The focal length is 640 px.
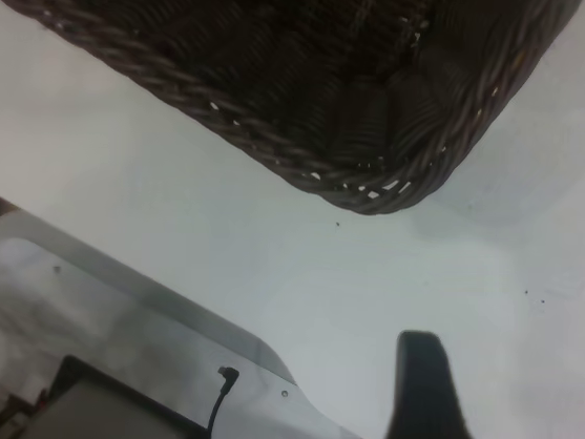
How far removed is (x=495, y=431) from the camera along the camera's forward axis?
14.19 inches

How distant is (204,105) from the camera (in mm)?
245

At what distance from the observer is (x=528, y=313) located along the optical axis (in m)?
0.340

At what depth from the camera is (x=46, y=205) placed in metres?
0.382

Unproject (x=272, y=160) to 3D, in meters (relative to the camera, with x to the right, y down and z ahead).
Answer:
(-0.008, -0.023, 0.247)

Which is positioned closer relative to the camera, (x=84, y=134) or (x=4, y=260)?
(x=84, y=134)

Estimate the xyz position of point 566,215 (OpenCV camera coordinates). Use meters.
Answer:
(0.139, -0.002, 0.324)

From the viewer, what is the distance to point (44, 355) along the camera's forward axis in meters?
0.861

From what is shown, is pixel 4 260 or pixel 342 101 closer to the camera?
pixel 342 101

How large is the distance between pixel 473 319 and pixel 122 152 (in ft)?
0.708

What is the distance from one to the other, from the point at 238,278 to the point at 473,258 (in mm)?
131

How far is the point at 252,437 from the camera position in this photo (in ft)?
2.649

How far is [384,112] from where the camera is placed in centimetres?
27.9

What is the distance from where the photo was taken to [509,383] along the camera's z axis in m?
0.352

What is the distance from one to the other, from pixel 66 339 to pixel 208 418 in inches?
8.38

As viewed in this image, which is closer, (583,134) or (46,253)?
(583,134)

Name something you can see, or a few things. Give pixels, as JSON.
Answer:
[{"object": "cable", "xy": [227, 378]}]

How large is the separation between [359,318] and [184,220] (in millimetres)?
115
